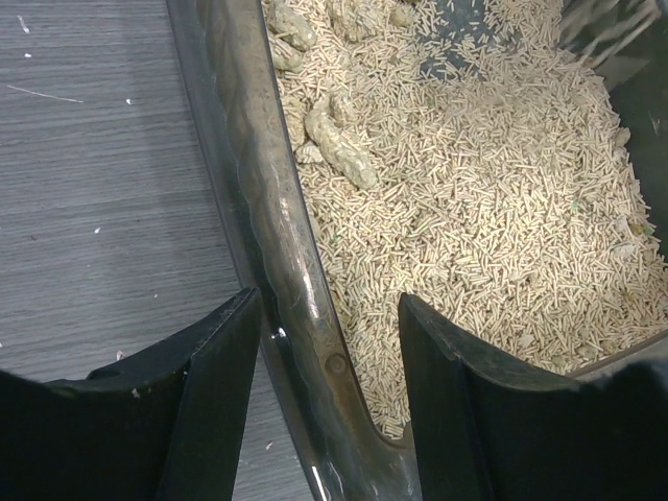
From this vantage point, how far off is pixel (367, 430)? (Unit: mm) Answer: 137 millimeters
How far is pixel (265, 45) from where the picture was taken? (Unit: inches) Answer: 5.4 inches
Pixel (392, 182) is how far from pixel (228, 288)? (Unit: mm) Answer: 105 millimeters
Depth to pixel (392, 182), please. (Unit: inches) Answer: 8.7 inches
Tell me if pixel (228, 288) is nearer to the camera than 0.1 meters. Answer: Nope
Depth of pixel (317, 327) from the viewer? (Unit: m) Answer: 0.137 meters
